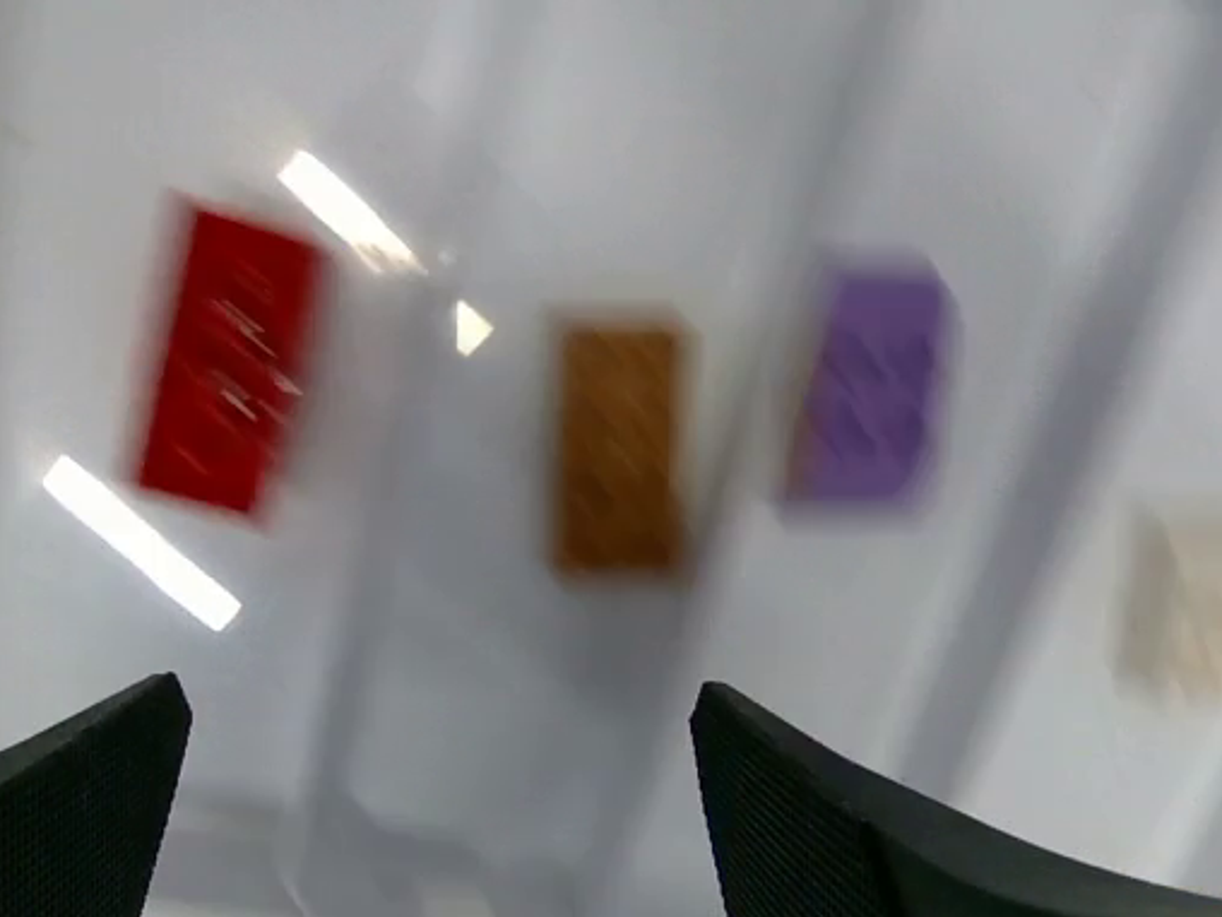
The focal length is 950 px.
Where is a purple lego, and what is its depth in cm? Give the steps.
Position in the image: (864, 439)
Endpoints: (854, 502), (886, 270)
Size in the image = sqrt((886 - 854)**2 + (502 - 270)**2) = 234 px
Actual size ~ 5.5 cm
Distance from the camera = focal length * actual size / size in the image = 950 * 5.5 / 234 = 22.3 cm
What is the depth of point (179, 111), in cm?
20.3
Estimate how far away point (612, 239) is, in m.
0.217
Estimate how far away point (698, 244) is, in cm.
21.8
